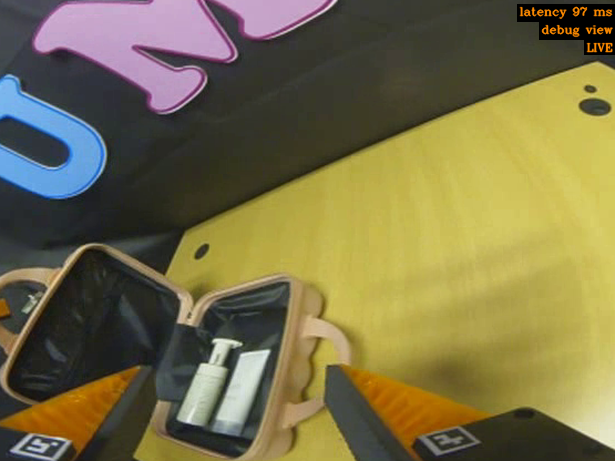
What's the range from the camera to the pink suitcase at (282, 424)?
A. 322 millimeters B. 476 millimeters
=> A.
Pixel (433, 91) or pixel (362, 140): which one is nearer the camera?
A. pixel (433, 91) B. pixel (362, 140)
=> A.
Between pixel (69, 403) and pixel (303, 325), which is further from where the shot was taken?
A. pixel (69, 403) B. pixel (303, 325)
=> B.
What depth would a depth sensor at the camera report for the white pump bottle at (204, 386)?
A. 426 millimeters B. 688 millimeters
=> A.
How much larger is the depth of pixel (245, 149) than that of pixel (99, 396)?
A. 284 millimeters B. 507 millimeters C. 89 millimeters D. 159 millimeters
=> B.
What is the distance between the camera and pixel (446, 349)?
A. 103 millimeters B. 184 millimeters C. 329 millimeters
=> C.
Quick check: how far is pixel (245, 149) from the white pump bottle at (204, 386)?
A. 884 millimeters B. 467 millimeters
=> B.
